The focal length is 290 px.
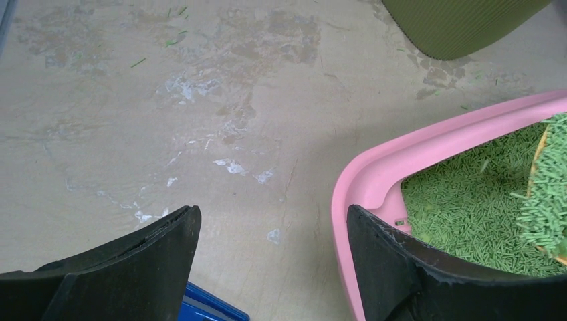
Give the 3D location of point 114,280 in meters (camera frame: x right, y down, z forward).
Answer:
(-0.045, 0.030, 0.073)

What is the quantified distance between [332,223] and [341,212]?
1.2cm

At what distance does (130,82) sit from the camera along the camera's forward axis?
352mm

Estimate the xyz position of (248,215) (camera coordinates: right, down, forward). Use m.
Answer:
(-0.045, 0.059, 0.327)

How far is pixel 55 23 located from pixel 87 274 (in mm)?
440

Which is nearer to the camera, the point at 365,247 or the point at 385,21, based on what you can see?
the point at 365,247

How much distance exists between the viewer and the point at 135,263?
8.3 cm

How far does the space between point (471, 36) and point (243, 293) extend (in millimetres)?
414

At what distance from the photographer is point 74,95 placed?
1.117 ft

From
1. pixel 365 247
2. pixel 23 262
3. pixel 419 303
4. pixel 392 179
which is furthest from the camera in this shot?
pixel 23 262

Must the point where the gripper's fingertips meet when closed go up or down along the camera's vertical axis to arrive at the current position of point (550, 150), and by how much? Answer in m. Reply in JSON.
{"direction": "up", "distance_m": 0.034}

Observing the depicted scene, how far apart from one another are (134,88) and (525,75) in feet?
1.785

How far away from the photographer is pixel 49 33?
358mm

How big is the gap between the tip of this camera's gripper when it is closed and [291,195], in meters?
0.190

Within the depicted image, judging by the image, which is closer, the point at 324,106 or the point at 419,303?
the point at 419,303

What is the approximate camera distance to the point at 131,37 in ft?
1.207

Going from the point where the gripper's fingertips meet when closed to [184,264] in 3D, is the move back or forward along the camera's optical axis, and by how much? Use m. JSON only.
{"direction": "back", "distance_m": 0.023}

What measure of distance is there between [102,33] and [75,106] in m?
0.105

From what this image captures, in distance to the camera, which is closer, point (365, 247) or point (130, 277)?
point (130, 277)

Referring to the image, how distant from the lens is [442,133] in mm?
273

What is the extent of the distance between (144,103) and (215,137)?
0.097 metres

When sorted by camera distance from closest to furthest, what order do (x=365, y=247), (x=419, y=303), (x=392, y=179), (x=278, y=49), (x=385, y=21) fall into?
(x=419, y=303) → (x=365, y=247) → (x=392, y=179) → (x=278, y=49) → (x=385, y=21)

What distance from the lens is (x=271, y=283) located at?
311mm

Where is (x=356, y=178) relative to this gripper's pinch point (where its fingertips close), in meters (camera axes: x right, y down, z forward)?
(0.069, -0.012, 0.109)

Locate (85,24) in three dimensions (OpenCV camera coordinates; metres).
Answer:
(-0.261, -0.179, 0.366)

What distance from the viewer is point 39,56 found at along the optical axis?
0.349 m

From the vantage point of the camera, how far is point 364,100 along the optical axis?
380mm
